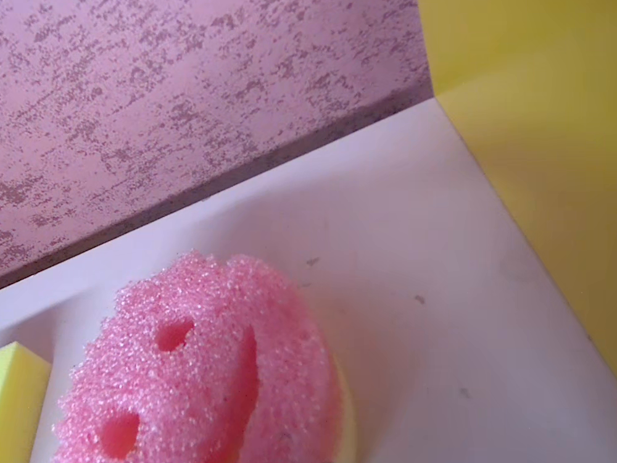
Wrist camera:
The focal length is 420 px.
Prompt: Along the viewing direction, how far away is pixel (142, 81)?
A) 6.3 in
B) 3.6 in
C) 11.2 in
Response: C

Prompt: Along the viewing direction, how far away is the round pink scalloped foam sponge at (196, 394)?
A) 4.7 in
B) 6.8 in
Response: A

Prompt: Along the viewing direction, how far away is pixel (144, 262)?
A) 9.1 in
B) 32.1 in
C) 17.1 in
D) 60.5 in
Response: A

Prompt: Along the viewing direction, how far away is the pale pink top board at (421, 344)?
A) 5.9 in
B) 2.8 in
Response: A

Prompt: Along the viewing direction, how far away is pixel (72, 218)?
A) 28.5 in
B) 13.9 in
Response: B

